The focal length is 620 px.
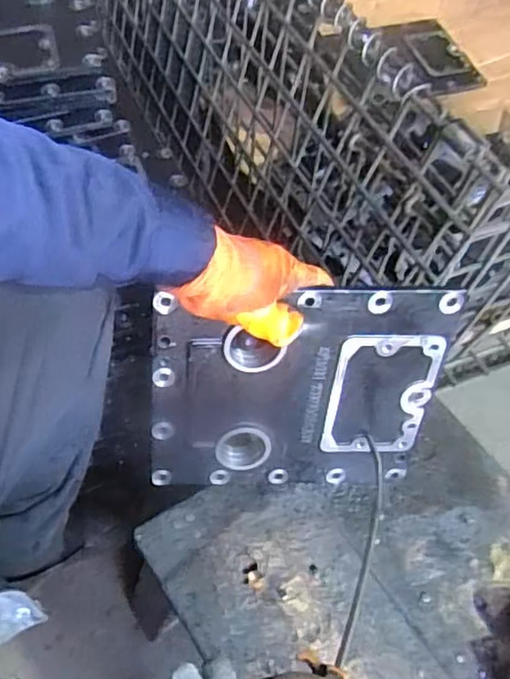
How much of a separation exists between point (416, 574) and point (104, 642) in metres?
0.445

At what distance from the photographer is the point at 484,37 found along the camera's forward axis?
4.460 feet

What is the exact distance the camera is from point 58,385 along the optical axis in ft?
1.465

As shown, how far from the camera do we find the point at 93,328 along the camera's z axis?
45.2cm

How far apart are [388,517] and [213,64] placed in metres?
0.670

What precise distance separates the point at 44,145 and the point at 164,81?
0.751 meters

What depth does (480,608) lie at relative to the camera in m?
0.585

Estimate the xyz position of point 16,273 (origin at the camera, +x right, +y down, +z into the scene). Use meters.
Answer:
(-0.143, -0.038, 0.357)

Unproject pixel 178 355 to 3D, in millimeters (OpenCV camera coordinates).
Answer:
(-68, 15, 523)

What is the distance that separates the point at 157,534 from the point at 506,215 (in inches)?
17.80

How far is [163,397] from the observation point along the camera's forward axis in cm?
54.8

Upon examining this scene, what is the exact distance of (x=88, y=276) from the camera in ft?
1.262

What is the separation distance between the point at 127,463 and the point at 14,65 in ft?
1.518

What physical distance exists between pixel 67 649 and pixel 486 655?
0.515 m

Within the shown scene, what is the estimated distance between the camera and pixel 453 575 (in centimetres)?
60.0

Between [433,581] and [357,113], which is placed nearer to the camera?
[433,581]

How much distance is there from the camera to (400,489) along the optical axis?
0.640 m

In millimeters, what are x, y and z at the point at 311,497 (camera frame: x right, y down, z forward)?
(51, 159, 620)

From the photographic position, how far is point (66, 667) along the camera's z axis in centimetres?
75.8
